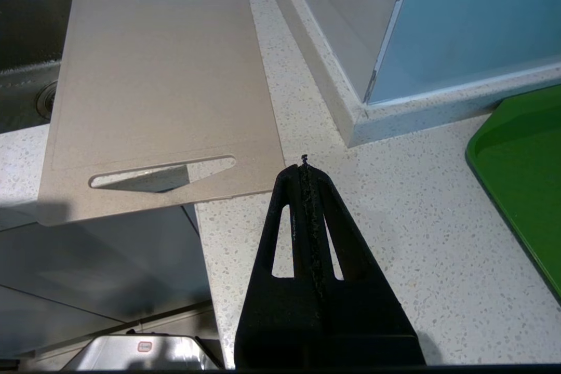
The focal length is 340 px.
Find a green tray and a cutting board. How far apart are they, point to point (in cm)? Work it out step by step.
Green tray: at (533, 155), depth: about 34.8 cm
Cutting board: at (163, 102), depth: about 40.9 cm
Difference in the image plane: about 41.4 cm
Depth difference = 40.9 - 34.8 = 6.1 cm
Distance = sqrt(difference in the image plane^2 + depth difference^2) = sqrt(41.4^2 + 6.1^2) = 41.8 cm
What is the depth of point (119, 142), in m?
0.383
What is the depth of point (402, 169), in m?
0.345
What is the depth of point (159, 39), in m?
0.467
